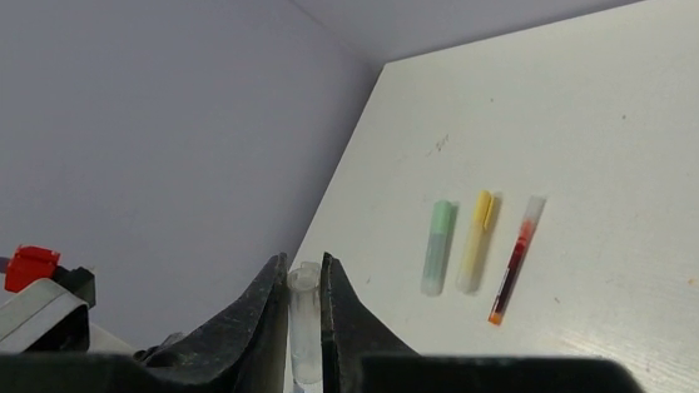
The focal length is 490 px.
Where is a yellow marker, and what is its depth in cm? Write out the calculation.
Location: (481, 225)
Edges: (465, 292), (489, 192)
Size in pixels = sqrt((489 - 465)^2 + (292 - 192)^2) = 103 px
Real size ≈ 11.6 cm
Distance from the camera = focal length * real size / size in pixels = 490 * 11.6 / 103 = 55.2 cm
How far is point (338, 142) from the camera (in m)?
0.95
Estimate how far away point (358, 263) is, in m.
0.72
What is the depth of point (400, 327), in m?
0.60
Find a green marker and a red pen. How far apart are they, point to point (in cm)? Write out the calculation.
Green marker: pixel (434, 272), depth ≈ 58.1 cm
Red pen: pixel (536, 203), depth ≈ 51.6 cm
Gap across the image ≈ 12.4 cm
Depth gap = 58.1 - 51.6 = 6.5 cm
Total distance = sqrt(gap across the image^2 + depth gap^2) = sqrt(12.4^2 + 6.5^2) = 14.0 cm
